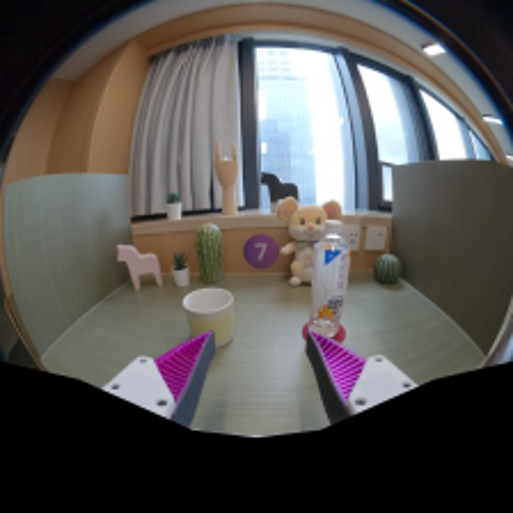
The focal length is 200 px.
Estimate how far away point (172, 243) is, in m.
0.674
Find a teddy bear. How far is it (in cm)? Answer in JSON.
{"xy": [308, 225], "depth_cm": 53.7}
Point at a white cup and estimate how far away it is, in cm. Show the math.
Pixel: (211, 312)
Edges: (188, 317), (232, 317)
Apparent span = 232 − 188 = 44 px
Physical span ≈ 7.4 cm
Distance from the camera = focal length × physical span ÷ apparent span = 200 × 7.4 ÷ 44 = 33.6 cm
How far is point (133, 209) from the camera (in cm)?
90.5
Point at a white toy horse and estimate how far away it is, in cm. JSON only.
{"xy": [138, 264], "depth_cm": 56.0}
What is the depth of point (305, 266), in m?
0.568
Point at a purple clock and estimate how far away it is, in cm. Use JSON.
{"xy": [259, 253], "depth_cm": 66.7}
